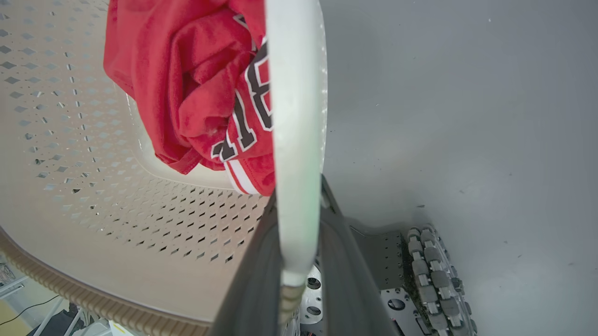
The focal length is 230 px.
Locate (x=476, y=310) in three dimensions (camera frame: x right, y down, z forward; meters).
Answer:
(0.418, 0.339, 0.506)

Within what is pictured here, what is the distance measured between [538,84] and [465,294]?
44.9 cm

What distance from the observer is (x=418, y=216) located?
18.24 inches

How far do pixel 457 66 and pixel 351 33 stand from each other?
0.18m

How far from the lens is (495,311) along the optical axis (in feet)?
1.60

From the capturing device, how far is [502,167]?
0.38 m

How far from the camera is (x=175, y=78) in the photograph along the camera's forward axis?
0.15 m

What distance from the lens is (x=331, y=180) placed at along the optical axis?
499 mm

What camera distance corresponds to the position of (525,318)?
0.47 meters

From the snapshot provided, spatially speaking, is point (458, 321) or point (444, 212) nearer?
point (458, 321)

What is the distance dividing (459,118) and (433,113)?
0.137ft

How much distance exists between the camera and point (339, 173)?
487mm

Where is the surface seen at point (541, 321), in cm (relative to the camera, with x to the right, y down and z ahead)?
(54.3, 34.8, 46.1)

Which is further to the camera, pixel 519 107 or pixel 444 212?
pixel 444 212

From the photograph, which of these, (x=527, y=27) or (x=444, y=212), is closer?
(x=527, y=27)

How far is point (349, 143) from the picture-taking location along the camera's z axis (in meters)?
0.45

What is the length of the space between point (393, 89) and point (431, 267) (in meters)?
0.29

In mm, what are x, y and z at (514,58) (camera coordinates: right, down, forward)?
(323, -158, 323)

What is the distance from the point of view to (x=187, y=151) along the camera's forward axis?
190 mm

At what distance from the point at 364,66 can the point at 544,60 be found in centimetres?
26.0

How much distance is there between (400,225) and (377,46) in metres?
0.35
